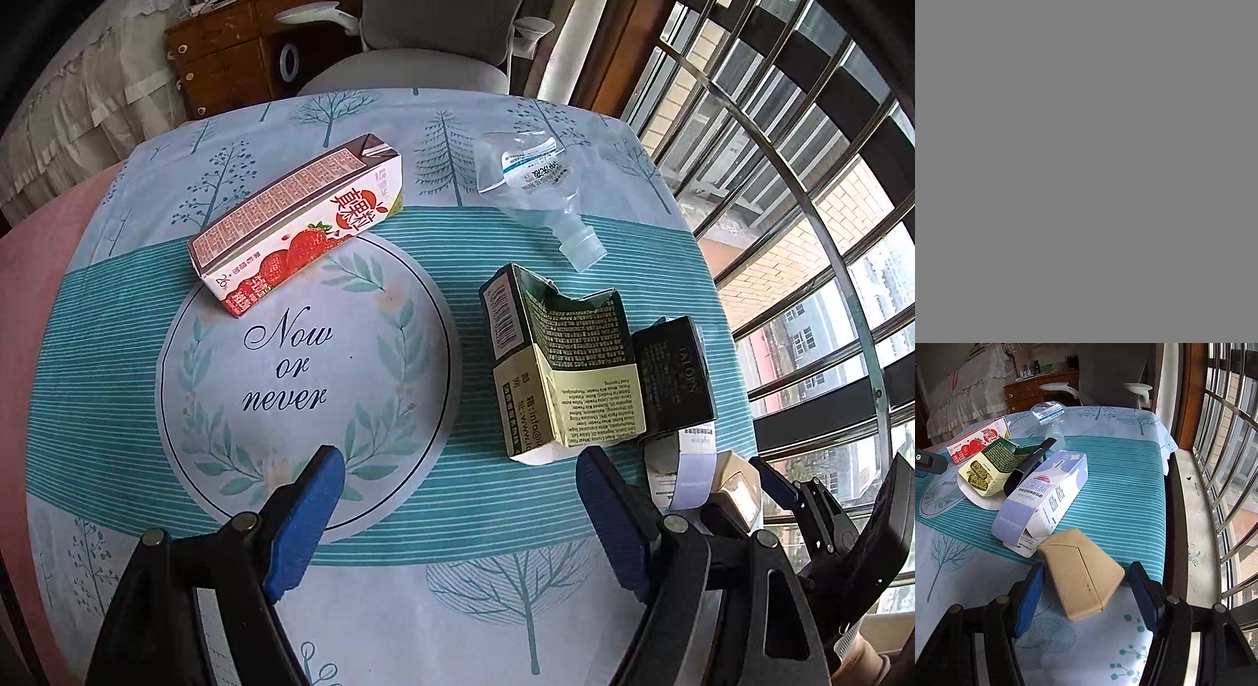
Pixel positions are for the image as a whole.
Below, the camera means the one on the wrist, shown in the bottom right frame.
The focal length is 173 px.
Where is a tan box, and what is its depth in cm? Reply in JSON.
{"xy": [1082, 575], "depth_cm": 10.0}
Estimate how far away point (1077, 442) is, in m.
0.250
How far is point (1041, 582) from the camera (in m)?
0.109
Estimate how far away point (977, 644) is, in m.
0.089
